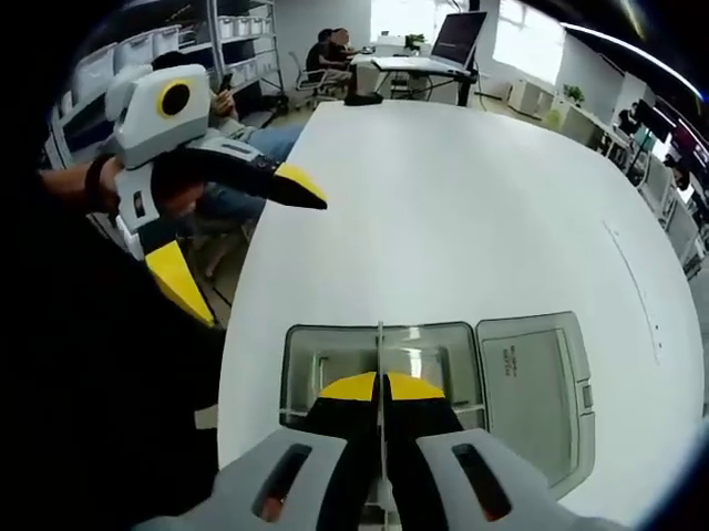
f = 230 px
In terms of distance to the camera, which is greater: the spot at (445,188) or the spot at (554,261)? Tell me briefly. Farther: the spot at (445,188)
How far is the spot at (445,188) away from the spot at (322,292)? Tell me briefly. Close to 8.2 inches.
Which one is farther, camera-wise: the spot at (351,224) or the spot at (371,288)? Tell me briefly. Farther: the spot at (351,224)
